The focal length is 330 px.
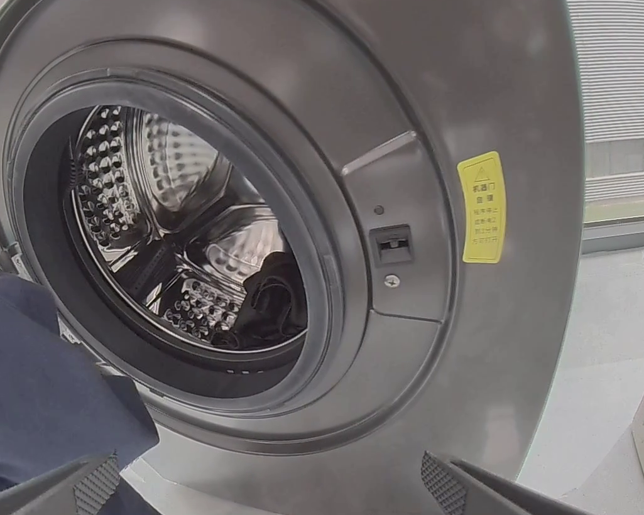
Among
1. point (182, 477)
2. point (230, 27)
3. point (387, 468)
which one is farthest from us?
point (182, 477)

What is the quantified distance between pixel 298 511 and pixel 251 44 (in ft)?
1.842

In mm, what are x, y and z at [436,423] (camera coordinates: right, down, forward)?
(92, 125, 231)

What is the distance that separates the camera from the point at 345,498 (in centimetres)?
34.4

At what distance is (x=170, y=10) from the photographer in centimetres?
13.1

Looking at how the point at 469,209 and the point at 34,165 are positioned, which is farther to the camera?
the point at 34,165

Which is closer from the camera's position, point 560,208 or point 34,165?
point 560,208

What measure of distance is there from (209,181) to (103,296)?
0.824 feet

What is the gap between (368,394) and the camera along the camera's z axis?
238 millimetres

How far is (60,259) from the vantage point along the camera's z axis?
10.82 inches

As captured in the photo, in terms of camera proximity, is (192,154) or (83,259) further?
(192,154)

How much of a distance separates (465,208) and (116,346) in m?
0.364

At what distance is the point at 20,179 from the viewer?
200 millimetres

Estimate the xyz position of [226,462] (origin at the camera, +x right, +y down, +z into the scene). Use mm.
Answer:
(-121, 275, 373)

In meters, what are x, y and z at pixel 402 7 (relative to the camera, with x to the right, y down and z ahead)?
(0.035, -0.100, 0.115)

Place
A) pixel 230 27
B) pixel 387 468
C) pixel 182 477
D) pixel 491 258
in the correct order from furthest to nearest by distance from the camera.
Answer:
pixel 182 477 > pixel 387 468 > pixel 491 258 > pixel 230 27

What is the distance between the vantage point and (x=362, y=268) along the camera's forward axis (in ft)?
0.612

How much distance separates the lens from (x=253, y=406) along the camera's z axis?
0.286 m

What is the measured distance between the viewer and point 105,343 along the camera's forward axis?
30.9 cm

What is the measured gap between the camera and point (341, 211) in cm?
17.4

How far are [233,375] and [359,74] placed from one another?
311mm

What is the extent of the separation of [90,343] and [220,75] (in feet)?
1.079

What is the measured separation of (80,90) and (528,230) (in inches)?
10.18
